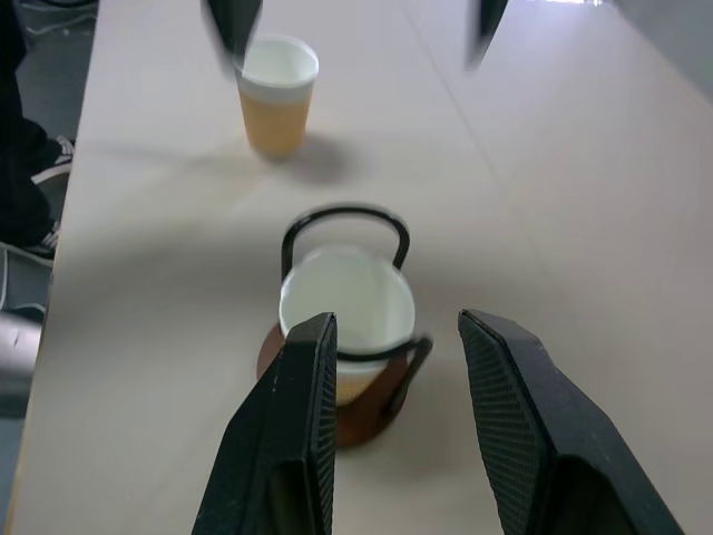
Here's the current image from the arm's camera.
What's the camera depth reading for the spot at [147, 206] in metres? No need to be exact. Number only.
0.36
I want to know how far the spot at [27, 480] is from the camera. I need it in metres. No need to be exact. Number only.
0.24
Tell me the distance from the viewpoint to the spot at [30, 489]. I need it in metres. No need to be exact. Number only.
0.24
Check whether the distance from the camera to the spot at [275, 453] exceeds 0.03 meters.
Yes.
